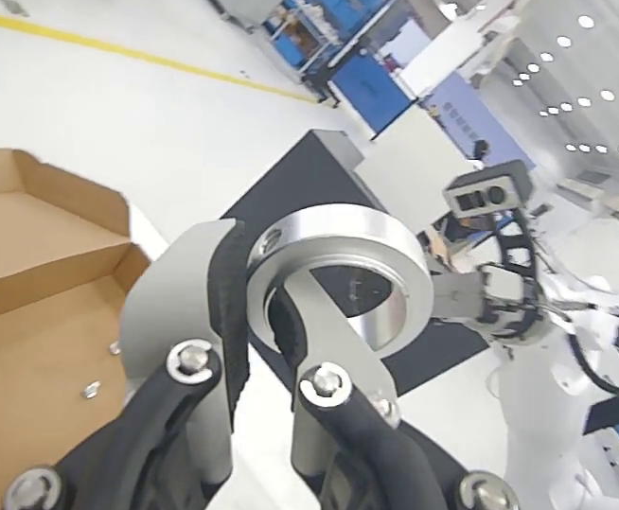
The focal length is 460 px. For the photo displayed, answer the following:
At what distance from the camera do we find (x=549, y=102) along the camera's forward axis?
7330 mm

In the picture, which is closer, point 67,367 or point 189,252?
point 189,252

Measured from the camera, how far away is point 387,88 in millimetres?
6144

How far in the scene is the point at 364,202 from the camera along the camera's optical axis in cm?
120.3

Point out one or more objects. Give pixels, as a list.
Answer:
- large metal ring (403,315)

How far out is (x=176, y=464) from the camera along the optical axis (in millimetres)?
79

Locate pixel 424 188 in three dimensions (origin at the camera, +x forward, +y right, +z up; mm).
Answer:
(1240, 303, 175)

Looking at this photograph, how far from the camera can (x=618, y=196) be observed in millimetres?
7142

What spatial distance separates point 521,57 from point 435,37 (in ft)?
4.512

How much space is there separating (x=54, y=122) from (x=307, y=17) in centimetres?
486.0

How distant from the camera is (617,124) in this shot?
23.710 feet

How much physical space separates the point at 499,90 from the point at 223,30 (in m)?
4.500

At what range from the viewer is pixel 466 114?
699.6cm

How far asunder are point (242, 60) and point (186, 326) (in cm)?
548.8

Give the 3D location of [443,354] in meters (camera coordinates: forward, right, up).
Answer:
(1.238, 0.356, -0.265)

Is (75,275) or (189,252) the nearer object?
(189,252)

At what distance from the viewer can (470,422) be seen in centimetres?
356.9

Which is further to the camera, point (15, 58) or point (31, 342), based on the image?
point (15, 58)
